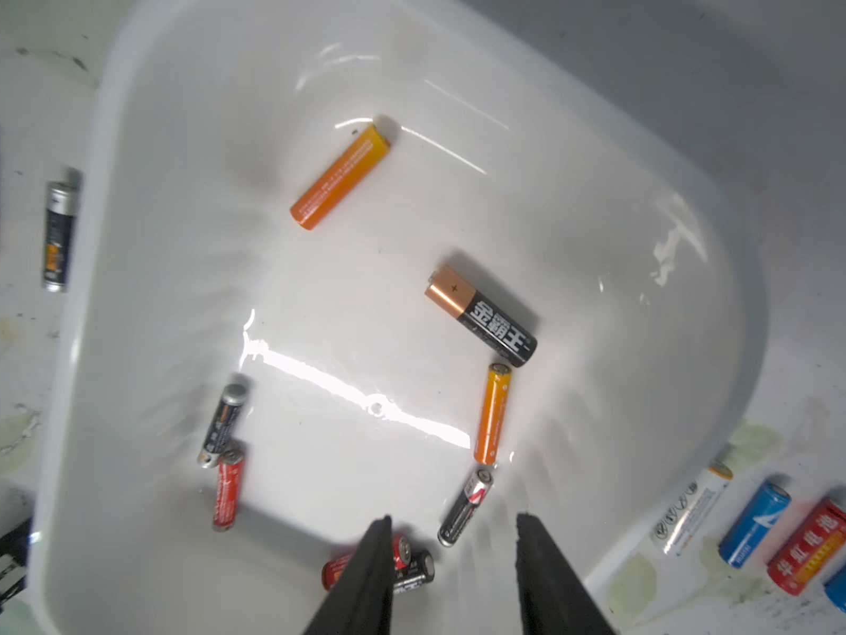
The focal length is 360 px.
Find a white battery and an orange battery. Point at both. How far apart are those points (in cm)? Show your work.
White battery: at (675, 530), depth ~ 17.2 cm
Orange battery: at (372, 146), depth ~ 12.7 cm
Difference across the image ~ 20.4 cm
Depth difference = 17.2 - 12.7 = 4.5 cm
Distance = sqrt(difference across the image**2 + depth difference**2) = sqrt(20.4**2 + 4.5**2) = 20.9 cm
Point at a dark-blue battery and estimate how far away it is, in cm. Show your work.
Position in the image: (770, 501)
Edges: (726, 561), (780, 487)
Apparent span = sqrt((780 - 726)**2 + (561 - 487)**2) = 92 px
True span ~ 4.4 cm
Distance from the camera = focal length * true span / apparent span = 360 * 4.4 / 92 = 17.2 cm
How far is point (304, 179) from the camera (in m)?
0.145
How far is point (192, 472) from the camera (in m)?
0.175
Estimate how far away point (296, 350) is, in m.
0.163
